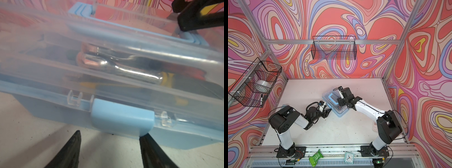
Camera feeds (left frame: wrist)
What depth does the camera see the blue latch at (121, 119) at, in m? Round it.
0.07 m

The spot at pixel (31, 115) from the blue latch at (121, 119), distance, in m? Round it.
0.14 m

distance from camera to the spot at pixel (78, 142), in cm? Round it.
9 cm

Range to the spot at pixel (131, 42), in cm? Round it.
6 cm

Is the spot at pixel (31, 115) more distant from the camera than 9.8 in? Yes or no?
no

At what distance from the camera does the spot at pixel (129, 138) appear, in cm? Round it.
14 cm

